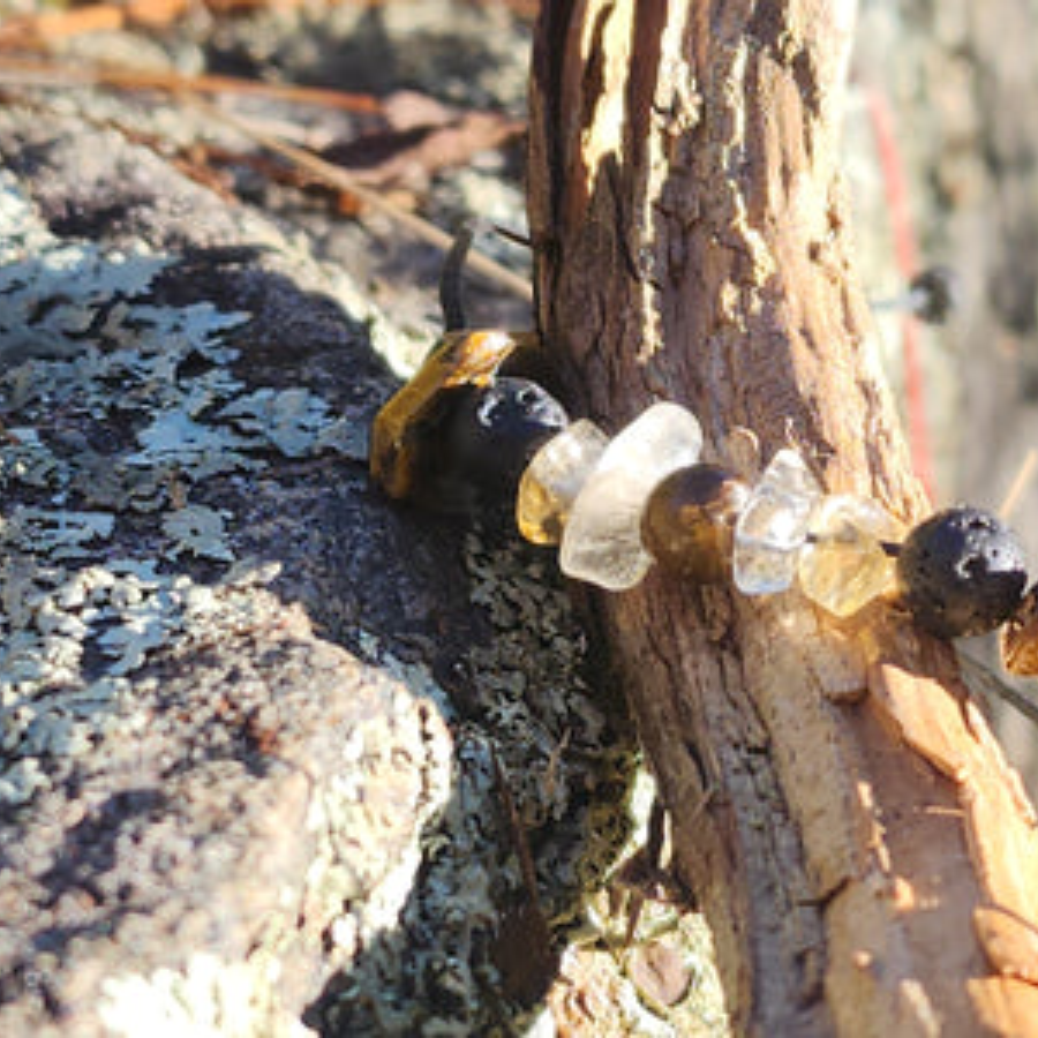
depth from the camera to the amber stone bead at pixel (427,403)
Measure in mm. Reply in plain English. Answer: The amber stone bead at pixel (427,403) is at a depth of 178 mm.
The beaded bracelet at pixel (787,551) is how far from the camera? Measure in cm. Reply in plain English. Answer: The camera is separated from the beaded bracelet at pixel (787,551) by 16.5 cm.
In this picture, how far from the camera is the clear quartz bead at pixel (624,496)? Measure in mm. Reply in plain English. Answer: The clear quartz bead at pixel (624,496) sits 171 mm from the camera.
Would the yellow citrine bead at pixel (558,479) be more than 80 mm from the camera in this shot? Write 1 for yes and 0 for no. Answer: 1
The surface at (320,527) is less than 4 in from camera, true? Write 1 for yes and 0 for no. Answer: 0
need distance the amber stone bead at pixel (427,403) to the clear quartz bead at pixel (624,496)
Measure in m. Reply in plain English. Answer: The estimated distance from the clear quartz bead at pixel (624,496) to the amber stone bead at pixel (427,403) is 0.017 m.
